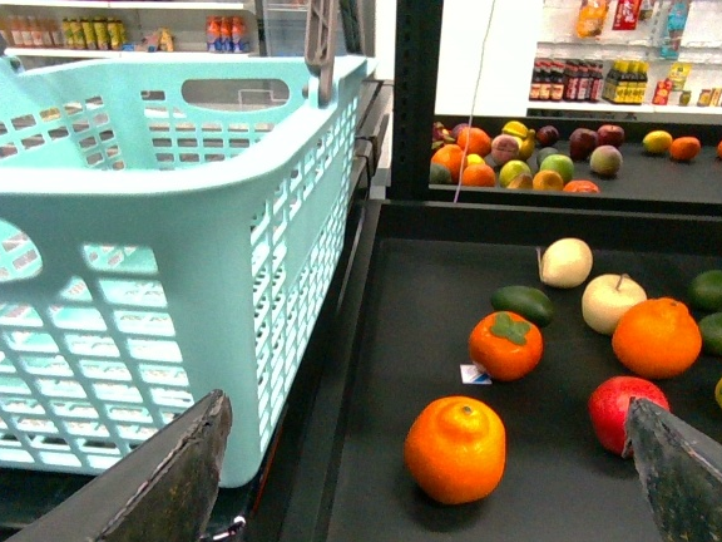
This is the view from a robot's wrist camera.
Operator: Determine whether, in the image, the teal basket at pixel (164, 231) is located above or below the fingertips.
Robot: above
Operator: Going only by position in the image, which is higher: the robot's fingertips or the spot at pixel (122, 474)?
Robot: the robot's fingertips
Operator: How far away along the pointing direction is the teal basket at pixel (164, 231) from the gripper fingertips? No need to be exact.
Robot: approximately 8 centimeters
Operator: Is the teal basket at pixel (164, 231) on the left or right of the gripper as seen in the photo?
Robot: left
